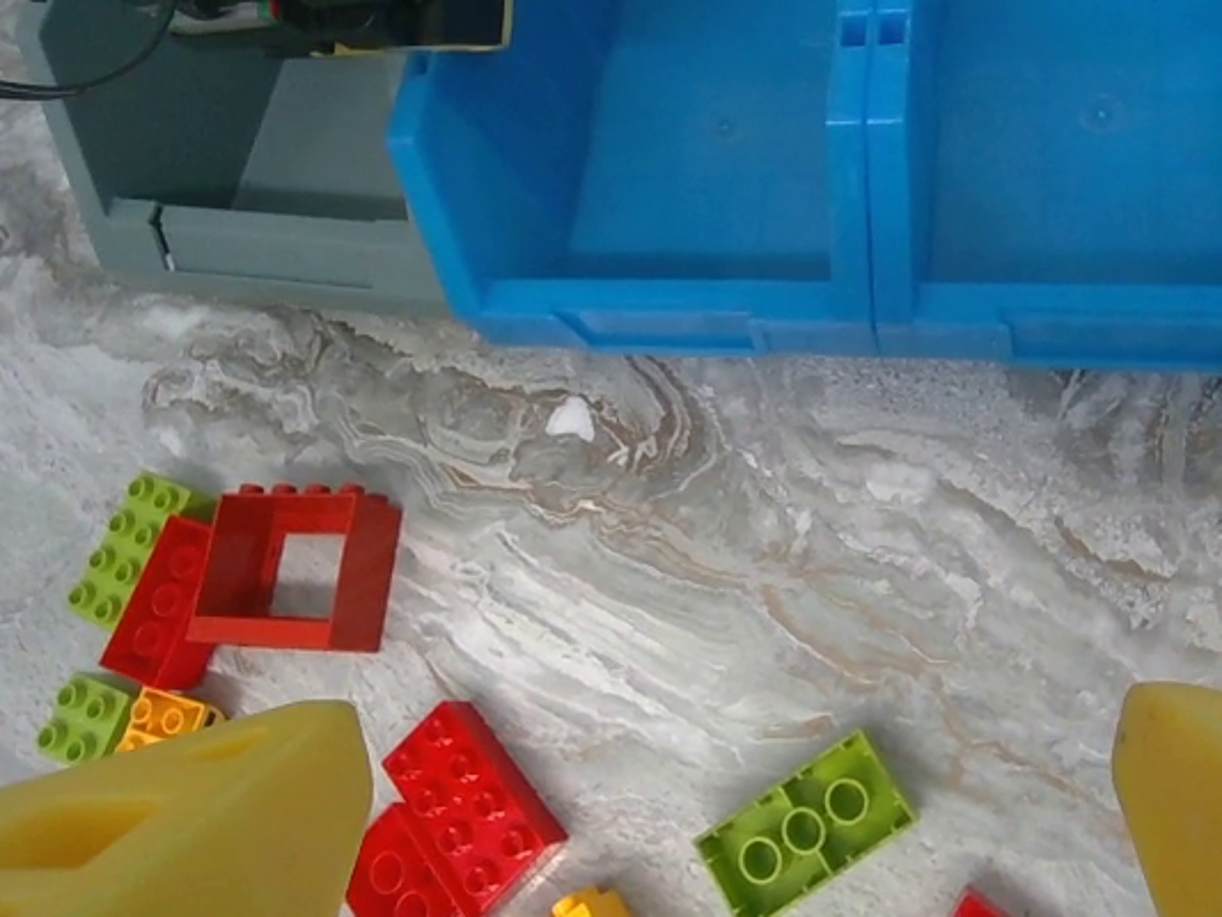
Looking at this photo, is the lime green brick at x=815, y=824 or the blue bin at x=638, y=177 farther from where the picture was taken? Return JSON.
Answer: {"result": "blue bin"}
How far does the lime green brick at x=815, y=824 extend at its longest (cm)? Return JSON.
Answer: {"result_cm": 6.3}
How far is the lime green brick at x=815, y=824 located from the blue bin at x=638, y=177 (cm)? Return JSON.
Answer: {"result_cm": 25.0}
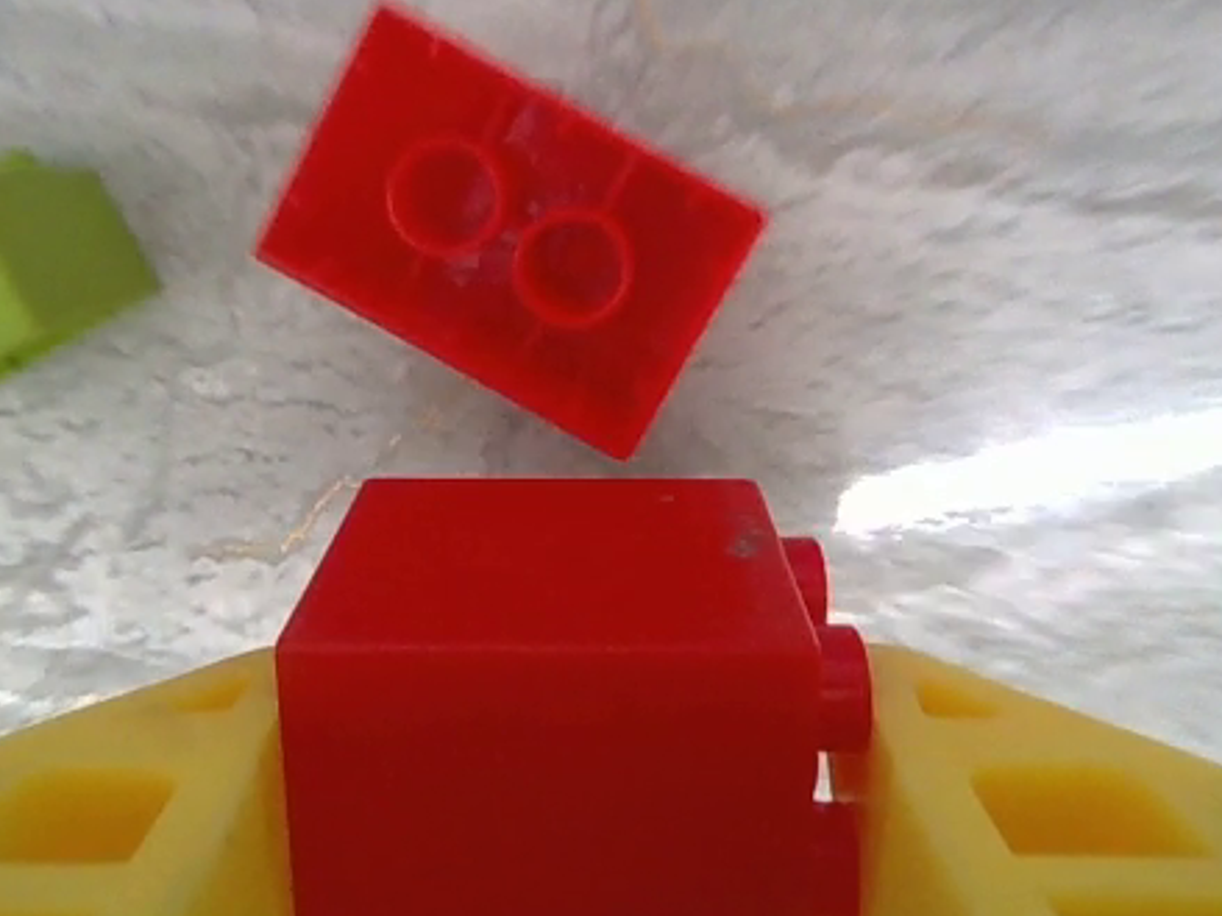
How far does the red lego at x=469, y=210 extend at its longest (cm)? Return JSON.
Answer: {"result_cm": 4.8}
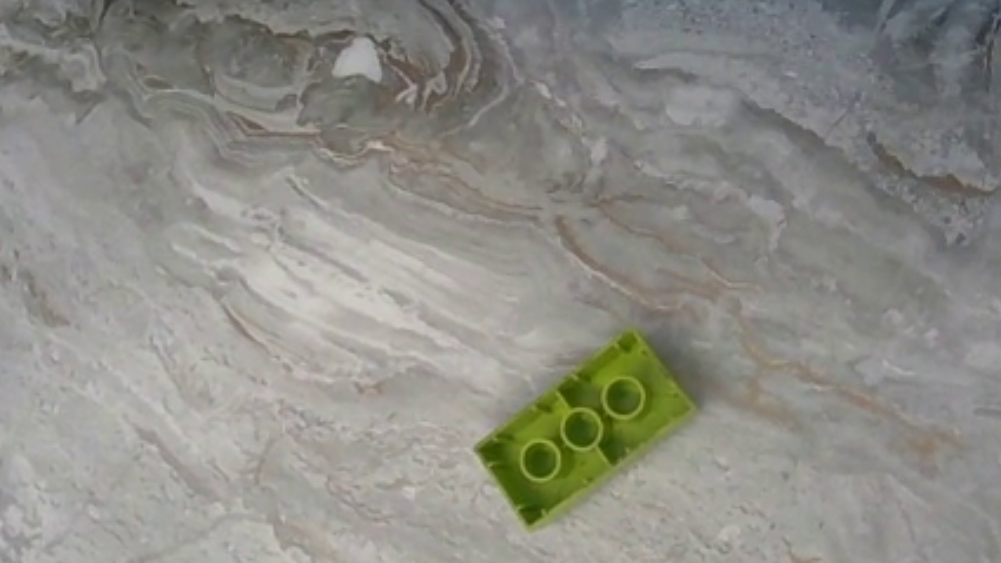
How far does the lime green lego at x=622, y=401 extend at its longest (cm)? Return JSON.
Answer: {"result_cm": 6.2}
